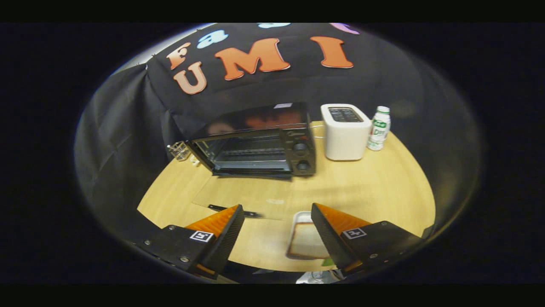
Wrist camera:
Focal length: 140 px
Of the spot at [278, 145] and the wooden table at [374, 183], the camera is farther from the spot at [278, 145].
